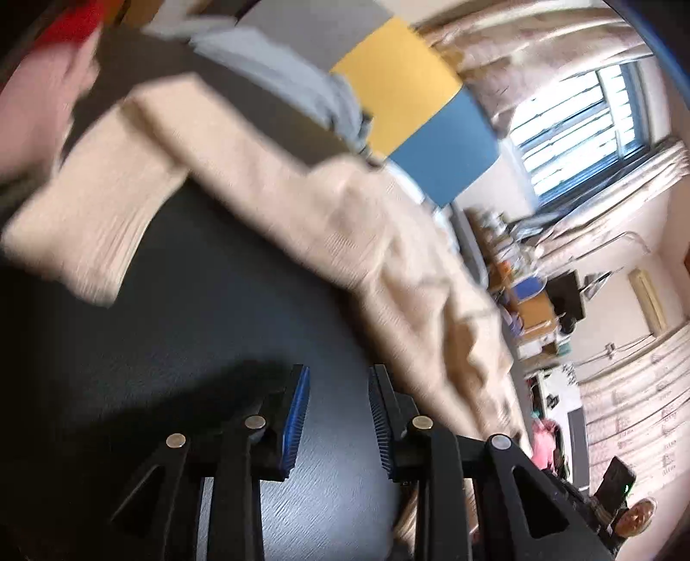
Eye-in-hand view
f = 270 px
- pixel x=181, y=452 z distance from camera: 5.9 cm
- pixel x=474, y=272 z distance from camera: 88.0 cm
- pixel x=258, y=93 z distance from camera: 26.9 cm
